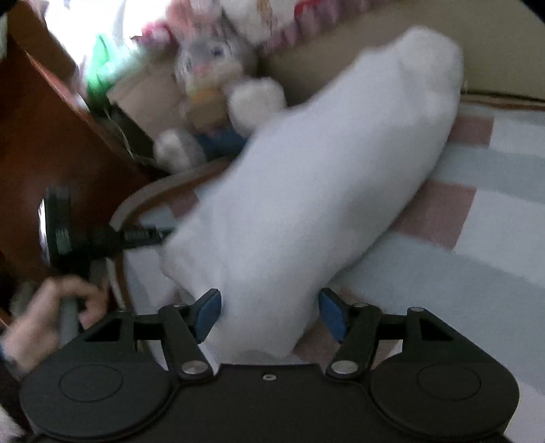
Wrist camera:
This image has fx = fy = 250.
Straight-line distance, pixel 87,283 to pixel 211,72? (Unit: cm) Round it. 51
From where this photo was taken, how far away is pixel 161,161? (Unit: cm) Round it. 55
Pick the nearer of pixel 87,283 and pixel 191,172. pixel 87,283
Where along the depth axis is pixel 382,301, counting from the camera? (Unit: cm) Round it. 14
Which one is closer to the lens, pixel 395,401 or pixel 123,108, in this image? pixel 395,401
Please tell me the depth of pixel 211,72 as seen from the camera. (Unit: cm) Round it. 49
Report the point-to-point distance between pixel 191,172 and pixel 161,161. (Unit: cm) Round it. 10
